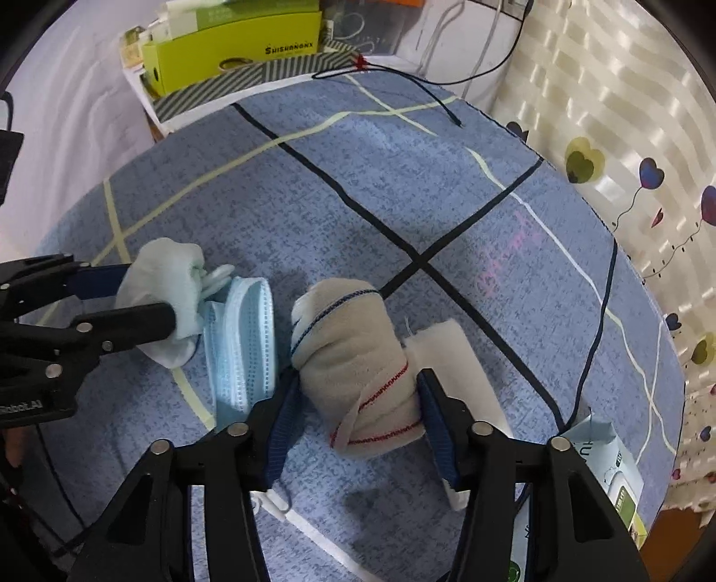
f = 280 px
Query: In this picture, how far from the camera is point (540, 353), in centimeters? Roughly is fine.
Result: In this image, the depth of point (540, 353) is roughly 17 centimetres.
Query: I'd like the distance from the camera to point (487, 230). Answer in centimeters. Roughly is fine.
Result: In camera coordinates, point (487, 230) has a depth of 20 centimetres.
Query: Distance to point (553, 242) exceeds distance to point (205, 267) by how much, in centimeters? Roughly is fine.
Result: The difference in camera distance, point (553, 242) minus point (205, 267), is 7 centimetres.
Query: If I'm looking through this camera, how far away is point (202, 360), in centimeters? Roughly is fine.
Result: The range from the camera to point (202, 360) is 13 centimetres.
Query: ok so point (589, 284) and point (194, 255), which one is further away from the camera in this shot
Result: Ranking point (589, 284) and point (194, 255) by depth, the farther comes out as point (589, 284).
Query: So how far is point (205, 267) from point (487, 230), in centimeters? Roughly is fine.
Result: Point (487, 230) lies at a distance from point (205, 267) of about 21 centimetres.
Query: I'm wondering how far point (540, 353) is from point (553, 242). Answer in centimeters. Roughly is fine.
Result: Between point (553, 242) and point (540, 353), the distance is 13 centimetres.
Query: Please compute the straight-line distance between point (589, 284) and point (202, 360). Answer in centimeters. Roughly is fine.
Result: The straight-line distance between point (589, 284) and point (202, 360) is 34 centimetres.
